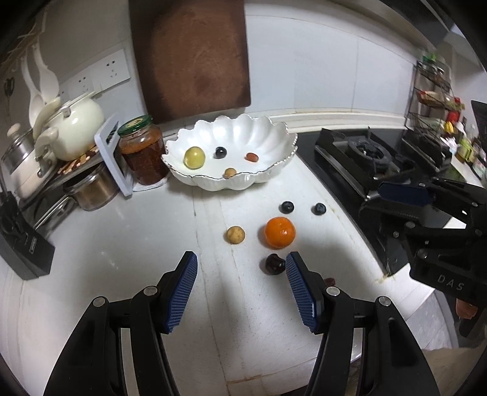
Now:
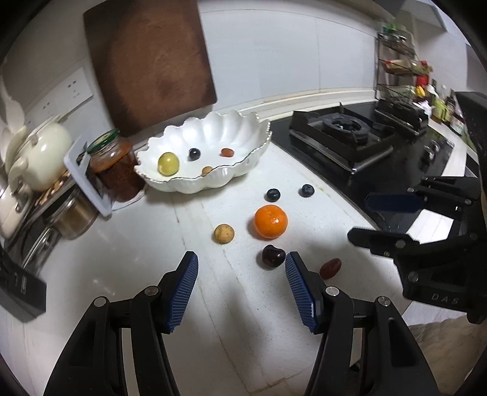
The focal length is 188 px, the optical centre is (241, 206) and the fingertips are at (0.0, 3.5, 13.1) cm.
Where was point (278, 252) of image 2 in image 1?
[281, 262]
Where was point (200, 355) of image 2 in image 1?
[190, 339]
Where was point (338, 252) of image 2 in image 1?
[336, 271]
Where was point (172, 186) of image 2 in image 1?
[195, 181]
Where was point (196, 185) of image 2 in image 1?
[218, 185]
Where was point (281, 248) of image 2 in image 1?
[284, 258]
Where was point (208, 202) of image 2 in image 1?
[226, 201]
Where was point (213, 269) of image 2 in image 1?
[219, 266]
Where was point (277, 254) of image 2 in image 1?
[279, 263]
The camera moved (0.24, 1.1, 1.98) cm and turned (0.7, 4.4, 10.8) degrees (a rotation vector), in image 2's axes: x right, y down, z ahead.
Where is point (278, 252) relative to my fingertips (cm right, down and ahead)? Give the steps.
Match in image 1: (281, 262)
Lens distortion: small
Corrected for the turn = (281, 262) rotated by (-0.7, -4.4, -10.8) degrees = (276, 257)
Shift in y = 257 - 252 = 5 px, too small to triangulate
Depth by eye ≈ 21.4 cm
Right of the camera ≈ 4.4 cm
Down from the camera ≈ 5.4 cm
From the fingertips = (right, down, depth) - fingertips = (4.4, 5.4, 21.4) - (0.0, 3.5, 13.1) = (4.4, 1.9, 8.3) cm
Between the fingers? no
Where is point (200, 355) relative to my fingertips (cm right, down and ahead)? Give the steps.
Match in image 1: (190, 339)
Lens distortion: too large to triangulate
Depth by eye ≈ 15.9 cm
Right of the camera ≈ -4.6 cm
Down from the camera ≈ 16.8 cm
From the fingertips = (right, down, depth) - fingertips = (-4.6, 16.8, 15.9) - (0.0, 3.5, 13.1) = (-4.6, 13.3, 2.8) cm
Between the fingers? no
